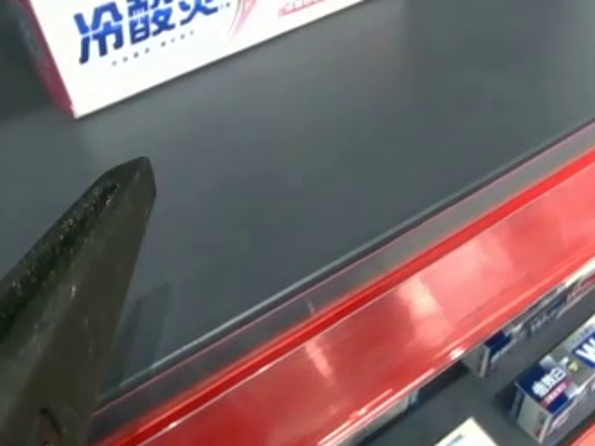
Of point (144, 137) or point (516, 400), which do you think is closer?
point (144, 137)

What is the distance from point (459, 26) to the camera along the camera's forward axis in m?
0.277

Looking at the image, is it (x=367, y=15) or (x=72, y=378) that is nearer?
(x=72, y=378)

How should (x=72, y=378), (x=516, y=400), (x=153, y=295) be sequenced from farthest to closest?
(x=516, y=400), (x=153, y=295), (x=72, y=378)

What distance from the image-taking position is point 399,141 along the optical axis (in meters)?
0.220

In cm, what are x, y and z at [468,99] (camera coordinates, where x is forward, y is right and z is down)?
(23.3, 6.9, -5.0)

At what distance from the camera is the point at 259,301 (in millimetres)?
175

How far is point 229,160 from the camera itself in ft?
0.723

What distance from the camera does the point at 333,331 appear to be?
6.95 inches

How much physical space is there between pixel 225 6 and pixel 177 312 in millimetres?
149

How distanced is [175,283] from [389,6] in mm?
195

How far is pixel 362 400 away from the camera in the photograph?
181 mm

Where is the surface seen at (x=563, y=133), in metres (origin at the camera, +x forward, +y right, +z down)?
(0.212, 0.099, -0.033)

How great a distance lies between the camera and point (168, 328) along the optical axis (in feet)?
0.562

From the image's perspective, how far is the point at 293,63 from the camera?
0.873 ft

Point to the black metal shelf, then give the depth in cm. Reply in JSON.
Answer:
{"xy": [299, 153], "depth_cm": 22.0}

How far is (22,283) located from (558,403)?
54.0 cm

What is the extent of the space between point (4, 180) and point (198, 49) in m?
0.097
